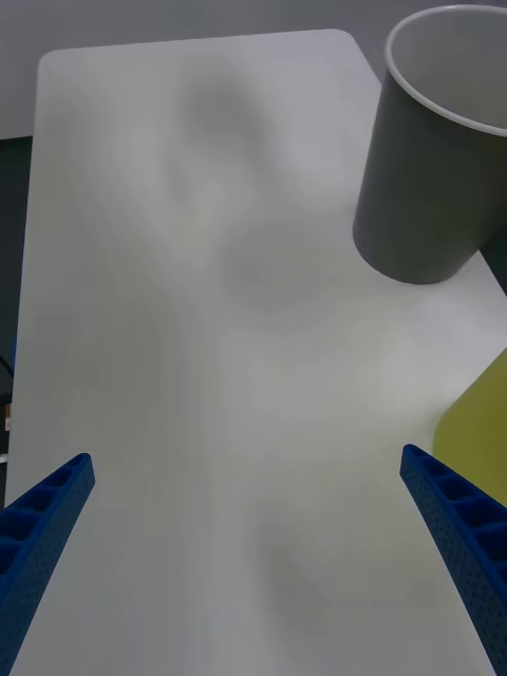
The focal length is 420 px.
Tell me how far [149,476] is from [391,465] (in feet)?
0.80

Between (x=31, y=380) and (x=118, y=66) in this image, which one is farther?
(x=118, y=66)

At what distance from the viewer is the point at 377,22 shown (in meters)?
1.64

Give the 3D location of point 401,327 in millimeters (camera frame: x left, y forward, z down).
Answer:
(-184, 501, -16)

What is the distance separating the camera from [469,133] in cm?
33.1

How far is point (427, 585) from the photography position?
14.59 inches

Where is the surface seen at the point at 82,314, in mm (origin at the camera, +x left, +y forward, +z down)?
(196, 489, -32)

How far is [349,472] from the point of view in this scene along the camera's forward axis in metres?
0.42

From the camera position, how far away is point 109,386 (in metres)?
0.45

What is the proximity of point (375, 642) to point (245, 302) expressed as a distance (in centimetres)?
36.2

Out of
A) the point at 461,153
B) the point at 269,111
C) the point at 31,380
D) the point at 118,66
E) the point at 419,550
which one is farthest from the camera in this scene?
the point at 118,66

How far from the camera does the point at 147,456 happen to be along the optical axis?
0.41 m

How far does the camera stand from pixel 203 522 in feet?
1.27

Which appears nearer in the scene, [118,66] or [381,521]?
[381,521]

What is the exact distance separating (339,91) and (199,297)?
0.50 m

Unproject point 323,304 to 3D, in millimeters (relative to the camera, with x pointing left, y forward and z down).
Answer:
(-92, 513, -45)

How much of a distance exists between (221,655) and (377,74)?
7.096 feet

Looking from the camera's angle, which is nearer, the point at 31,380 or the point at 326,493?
the point at 326,493

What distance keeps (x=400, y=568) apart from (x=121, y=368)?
13.46 inches

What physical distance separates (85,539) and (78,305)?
0.848 ft

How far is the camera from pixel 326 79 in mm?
749

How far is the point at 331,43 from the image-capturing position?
2.657ft

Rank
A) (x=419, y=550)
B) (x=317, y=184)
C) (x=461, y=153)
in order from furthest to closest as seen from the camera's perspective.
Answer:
(x=317, y=184), (x=419, y=550), (x=461, y=153)
